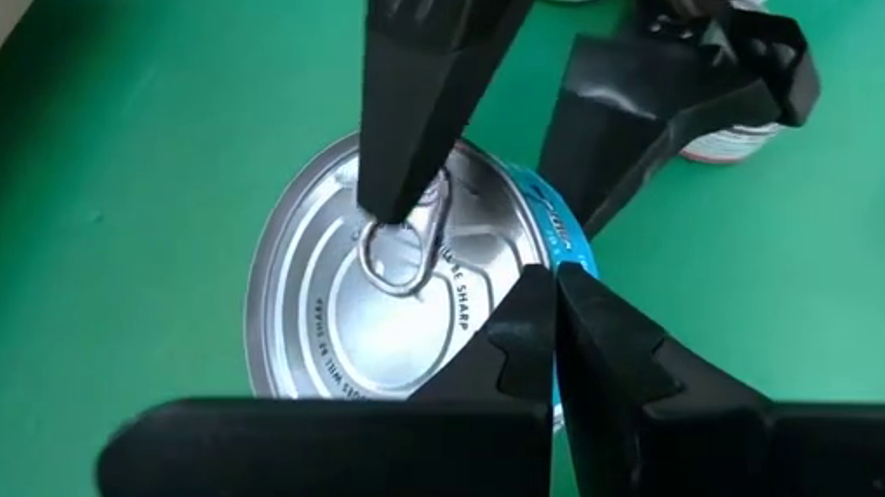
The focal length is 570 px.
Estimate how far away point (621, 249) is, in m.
0.235
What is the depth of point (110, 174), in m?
0.195
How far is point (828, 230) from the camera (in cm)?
26.9
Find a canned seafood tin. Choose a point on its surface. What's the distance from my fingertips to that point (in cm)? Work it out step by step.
Where the fingertips would meet: pixel (554, 291), depth ≈ 11.0 cm
Canned seafood tin: pixel (348, 341), depth ≈ 12.4 cm
Ahead = object depth − fingertip depth = 12.4 − 11.0 = 1.4 cm
Right of the fingertips ≈ -4.4 cm
Down from the fingertips ≈ 1.4 cm
Distance = √(ahead² + right² + down²) = √(1.4² + (-4.4)² + 1.4²) = 4.8 cm
